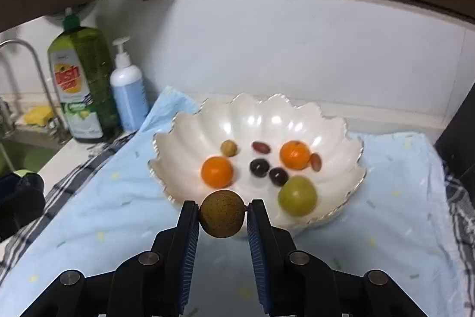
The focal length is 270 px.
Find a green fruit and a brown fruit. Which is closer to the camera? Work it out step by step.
Green fruit: pixel (297, 196), depth ≈ 29.0 cm
Brown fruit: pixel (221, 213), depth ≈ 11.4 cm
Compare the depths: 11.4 < 29.0
Answer: brown fruit
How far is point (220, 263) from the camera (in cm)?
27.0
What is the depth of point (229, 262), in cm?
27.1
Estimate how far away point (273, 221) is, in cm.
30.5
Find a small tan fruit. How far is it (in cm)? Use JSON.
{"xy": [228, 147], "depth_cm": 41.2}
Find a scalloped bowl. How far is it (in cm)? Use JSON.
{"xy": [331, 137], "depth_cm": 38.0}
